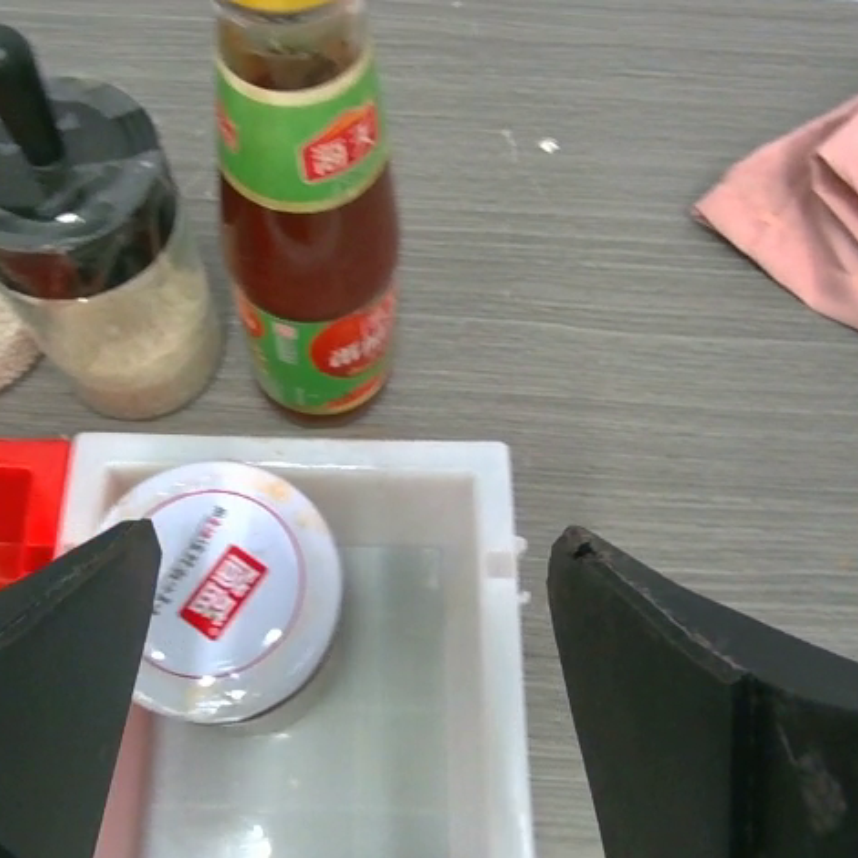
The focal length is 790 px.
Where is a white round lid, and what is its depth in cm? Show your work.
Pixel: (249, 585)
Opposite edges: (208, 463), (253, 717)
Apparent size = √((253 − 208)² + (717 − 463)²) = 258 px
Real size ≈ 6.0 cm
Distance = focal length × real size ÷ apparent size = 790 × 6.0 ÷ 258 = 18.4 cm
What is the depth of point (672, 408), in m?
0.308
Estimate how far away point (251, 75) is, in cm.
16.0
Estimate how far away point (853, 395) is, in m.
0.310
